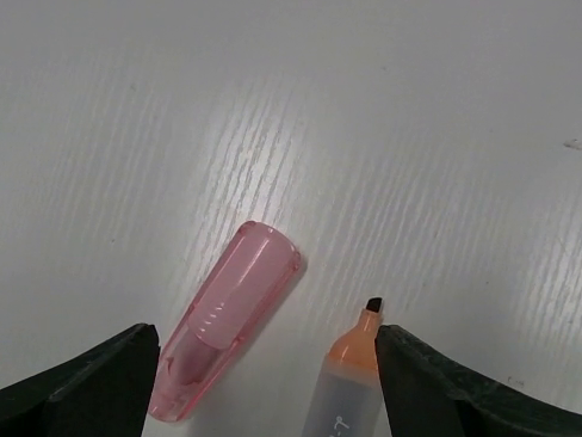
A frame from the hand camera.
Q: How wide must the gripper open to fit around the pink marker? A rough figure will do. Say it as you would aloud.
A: twenty-five millimetres
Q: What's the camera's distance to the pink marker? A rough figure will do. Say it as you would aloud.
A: one hundred seventy-four millimetres
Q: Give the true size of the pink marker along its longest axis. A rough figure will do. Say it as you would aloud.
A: eighty-six millimetres
